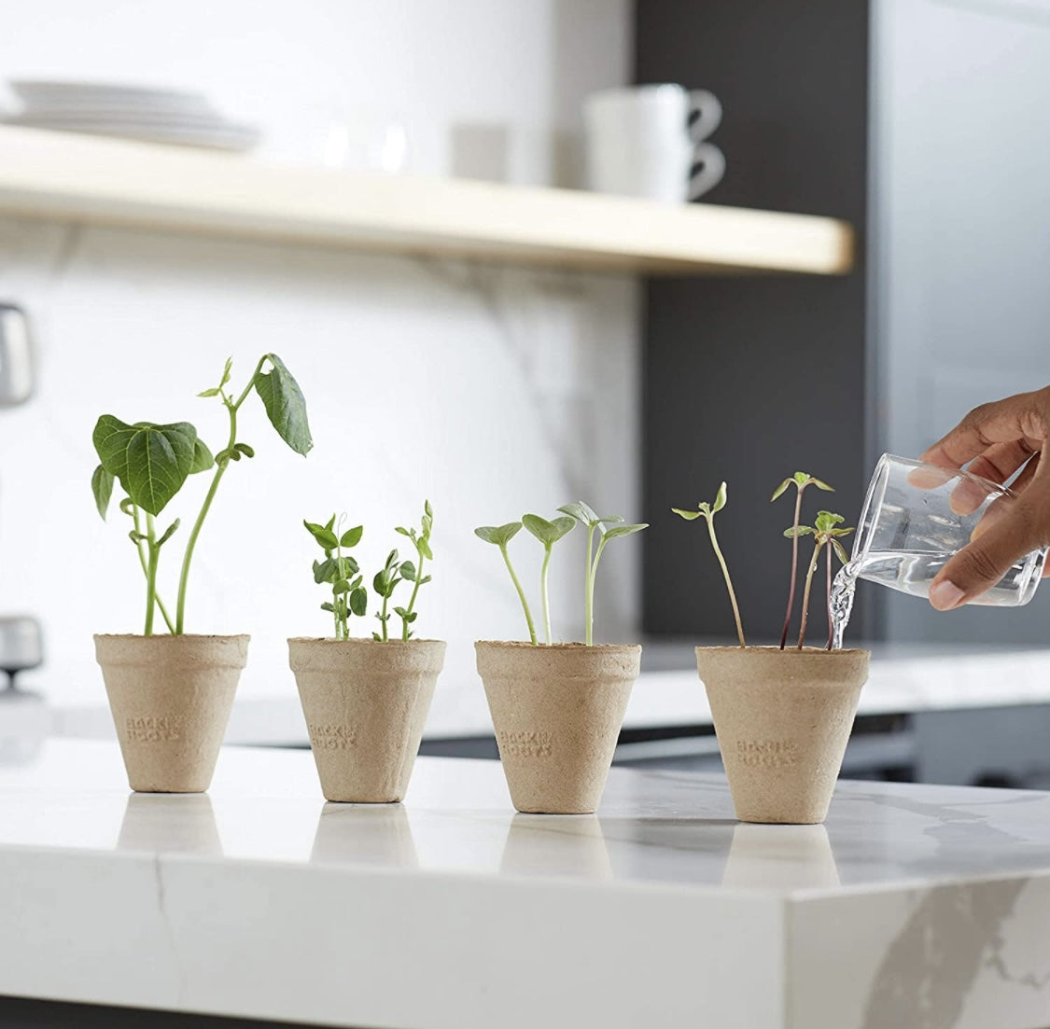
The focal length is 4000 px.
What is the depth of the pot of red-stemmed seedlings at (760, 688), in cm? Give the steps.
Endpoints: (725, 484), (776, 824)
True span ≈ 15.7 cm
Span in pixels = √((776 - 725)² + (824 - 484)²) = 344 px
Depth = focal length × true span / span in pixels = 4000 × 15.7 / 344 = 182.6 cm
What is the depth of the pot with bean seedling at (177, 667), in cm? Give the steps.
Endpoints: (204, 391), (204, 792)
True span ≈ 19.5 cm
Span in pixels = 792 - 391 = 401 px
Depth = focal length × true span / span in pixels = 4000 × 19.5 / 401 = 194.5 cm
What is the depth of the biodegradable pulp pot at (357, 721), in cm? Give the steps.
Endpoints: (366, 638), (366, 803)
True span ≈ 7.8 cm
Span in pixels = 803 - 638 = 165 px
Depth = focal length × true span / span in pixels = 4000 × 7.8 / 165 = 189.1 cm
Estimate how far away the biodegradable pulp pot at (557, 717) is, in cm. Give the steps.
Endpoints: (557, 643), (557, 815)
True span ≈ 8.0 cm
Span in pixels = 815 - 643 = 172 px
Depth = focal length × true span / span in pixels = 4000 × 8.0 / 172 = 186.0 cm
